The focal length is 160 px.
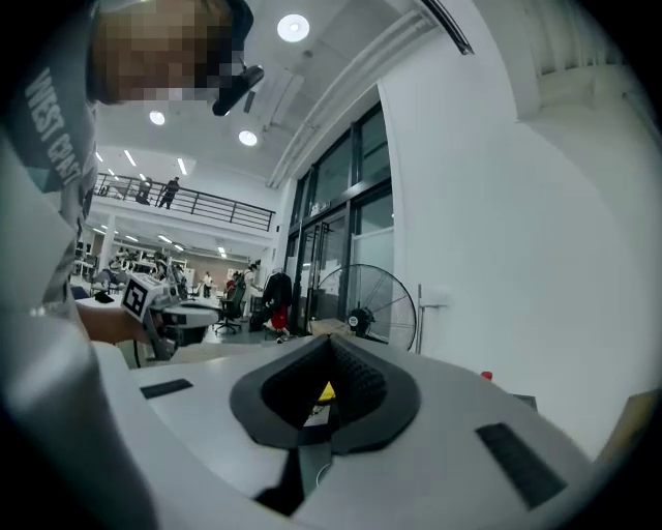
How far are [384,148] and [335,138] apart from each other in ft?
5.499

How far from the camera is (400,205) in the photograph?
1.172 metres

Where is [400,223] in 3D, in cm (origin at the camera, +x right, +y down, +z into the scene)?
(56.0, -31.2, 115.5)

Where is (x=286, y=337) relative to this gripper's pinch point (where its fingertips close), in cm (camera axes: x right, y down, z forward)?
(-52.2, 85.8, 164.0)

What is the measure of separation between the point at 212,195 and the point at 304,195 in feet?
9.812

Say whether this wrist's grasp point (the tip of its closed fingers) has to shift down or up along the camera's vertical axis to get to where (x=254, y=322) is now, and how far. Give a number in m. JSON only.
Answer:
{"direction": "down", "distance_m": 1.355}

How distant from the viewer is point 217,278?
19.258 ft

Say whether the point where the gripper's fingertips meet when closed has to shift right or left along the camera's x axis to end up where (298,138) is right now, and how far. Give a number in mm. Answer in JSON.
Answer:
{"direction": "left", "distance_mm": 756}

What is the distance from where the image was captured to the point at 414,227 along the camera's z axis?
3.455 ft

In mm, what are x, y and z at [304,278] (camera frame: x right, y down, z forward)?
(-512, 334, 3133)

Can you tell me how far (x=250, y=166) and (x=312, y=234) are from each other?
145.53 inches

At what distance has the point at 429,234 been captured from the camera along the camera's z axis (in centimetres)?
95.0

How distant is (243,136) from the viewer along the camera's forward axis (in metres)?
3.137

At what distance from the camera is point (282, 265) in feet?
13.967

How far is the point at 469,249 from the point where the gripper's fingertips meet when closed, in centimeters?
102.8

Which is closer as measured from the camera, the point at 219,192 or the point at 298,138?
the point at 298,138

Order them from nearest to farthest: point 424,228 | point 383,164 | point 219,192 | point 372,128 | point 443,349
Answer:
point 443,349, point 424,228, point 383,164, point 372,128, point 219,192

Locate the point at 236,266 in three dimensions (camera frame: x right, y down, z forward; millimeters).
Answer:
(-4126, 178, 6312)

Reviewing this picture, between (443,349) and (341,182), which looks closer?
(443,349)

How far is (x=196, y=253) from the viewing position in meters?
5.461

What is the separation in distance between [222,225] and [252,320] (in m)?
3.077

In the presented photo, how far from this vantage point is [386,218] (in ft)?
5.587

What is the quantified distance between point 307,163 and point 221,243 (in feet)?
14.270

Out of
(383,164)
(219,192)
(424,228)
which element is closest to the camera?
(424,228)

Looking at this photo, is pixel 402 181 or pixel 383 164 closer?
pixel 402 181

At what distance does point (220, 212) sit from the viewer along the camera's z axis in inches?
166.13

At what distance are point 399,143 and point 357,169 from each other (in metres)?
1.124
